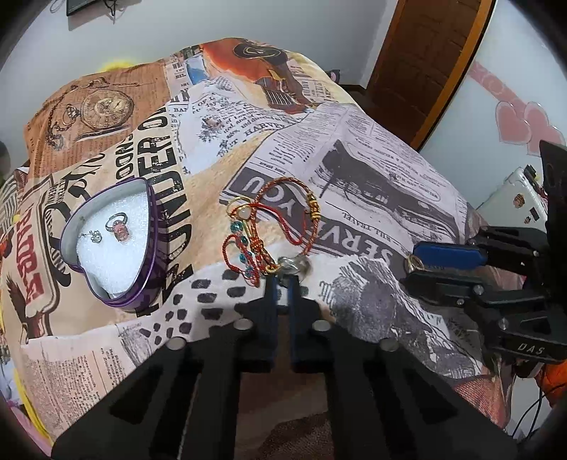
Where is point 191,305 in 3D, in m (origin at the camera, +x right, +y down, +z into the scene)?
(-0.051, 0.042, 0.107)

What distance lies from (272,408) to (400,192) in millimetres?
227

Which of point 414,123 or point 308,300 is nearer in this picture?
point 308,300

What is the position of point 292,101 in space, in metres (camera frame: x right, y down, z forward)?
(0.016, -0.240, 0.363)

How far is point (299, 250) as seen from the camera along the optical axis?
0.14 meters

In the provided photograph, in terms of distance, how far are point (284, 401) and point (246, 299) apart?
5.9cm

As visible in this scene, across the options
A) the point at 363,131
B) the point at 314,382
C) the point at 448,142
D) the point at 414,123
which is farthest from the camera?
the point at 414,123

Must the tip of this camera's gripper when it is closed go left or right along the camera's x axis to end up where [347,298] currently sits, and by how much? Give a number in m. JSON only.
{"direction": "right", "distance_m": 0.037}

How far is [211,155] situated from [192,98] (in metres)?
0.16

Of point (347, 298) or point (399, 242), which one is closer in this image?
point (347, 298)

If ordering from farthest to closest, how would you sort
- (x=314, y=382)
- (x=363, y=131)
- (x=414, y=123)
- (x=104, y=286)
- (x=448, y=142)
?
(x=414, y=123)
(x=448, y=142)
(x=363, y=131)
(x=104, y=286)
(x=314, y=382)

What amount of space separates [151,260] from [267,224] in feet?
0.27

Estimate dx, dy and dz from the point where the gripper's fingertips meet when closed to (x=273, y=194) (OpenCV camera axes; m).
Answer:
(-0.008, -0.058, 0.021)

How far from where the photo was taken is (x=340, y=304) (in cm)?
11.6

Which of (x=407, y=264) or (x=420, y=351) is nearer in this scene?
(x=420, y=351)

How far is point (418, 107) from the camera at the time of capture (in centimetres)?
131.6

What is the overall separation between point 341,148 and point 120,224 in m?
0.23

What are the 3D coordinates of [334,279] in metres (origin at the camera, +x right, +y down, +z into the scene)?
(0.030, 0.031, 0.126)

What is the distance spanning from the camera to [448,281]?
98 mm

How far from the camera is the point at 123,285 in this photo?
4.51 inches

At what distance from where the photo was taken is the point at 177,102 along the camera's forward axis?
0.830 ft

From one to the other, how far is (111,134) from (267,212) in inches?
15.41

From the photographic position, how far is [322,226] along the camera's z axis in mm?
151

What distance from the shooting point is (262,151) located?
176 millimetres

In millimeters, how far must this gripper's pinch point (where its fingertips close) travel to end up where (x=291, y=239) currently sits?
29

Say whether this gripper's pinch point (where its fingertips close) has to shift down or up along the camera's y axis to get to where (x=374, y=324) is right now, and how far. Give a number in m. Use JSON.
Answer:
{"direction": "down", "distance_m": 0.020}

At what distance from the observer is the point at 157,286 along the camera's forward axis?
0.13 m
